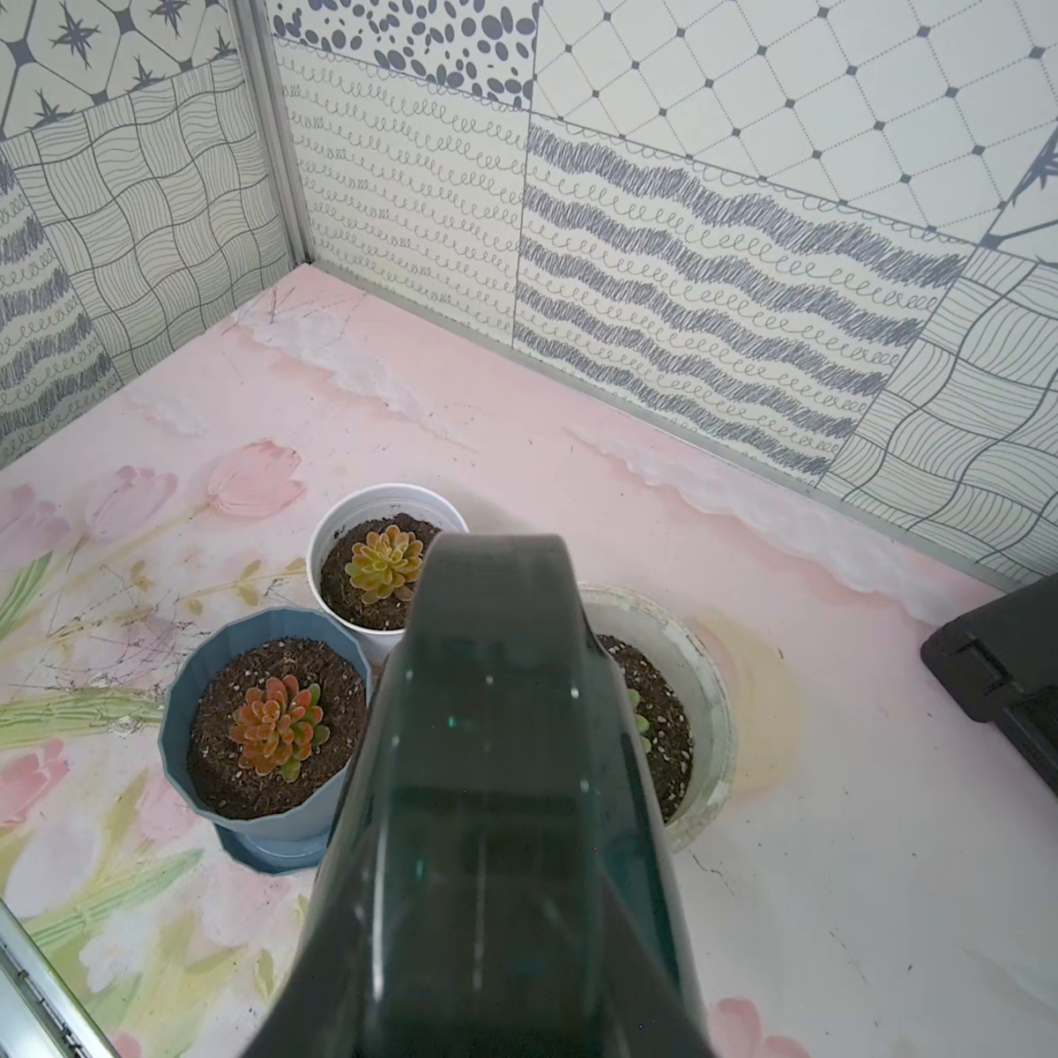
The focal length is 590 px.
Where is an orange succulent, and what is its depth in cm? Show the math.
Position in the image: (277, 733)
Edge pixels: (235, 711), (324, 741)
Size in pixels = √((324 - 235)² + (741 - 711)²) = 94 px
Real size ≈ 6.3 cm
Depth = focal length · real size / size in pixels = 590 · 6.3 / 94 = 39.5 cm
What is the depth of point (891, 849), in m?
0.455
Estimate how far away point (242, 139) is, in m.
0.803
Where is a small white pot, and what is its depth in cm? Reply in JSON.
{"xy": [377, 501], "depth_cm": 50.7}
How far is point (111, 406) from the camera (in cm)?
73.7
